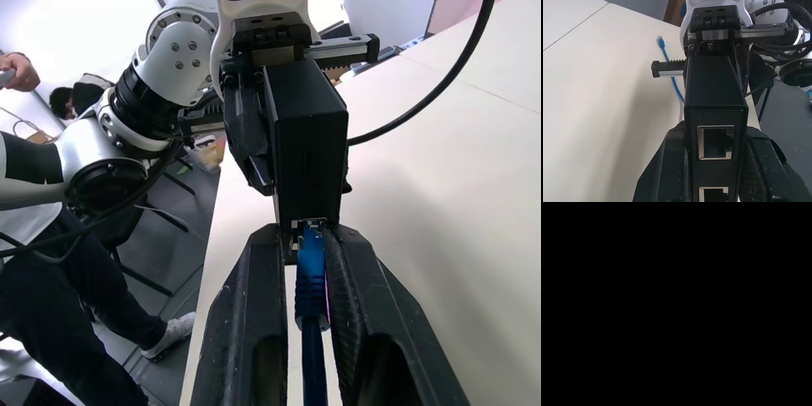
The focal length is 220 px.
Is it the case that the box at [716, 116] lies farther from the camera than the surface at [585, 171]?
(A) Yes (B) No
(B) No
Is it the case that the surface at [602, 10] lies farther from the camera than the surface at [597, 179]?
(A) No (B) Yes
(B) Yes
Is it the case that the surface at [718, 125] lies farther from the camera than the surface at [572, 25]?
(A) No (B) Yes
(A) No
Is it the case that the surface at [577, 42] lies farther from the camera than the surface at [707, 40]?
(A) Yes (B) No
(A) Yes
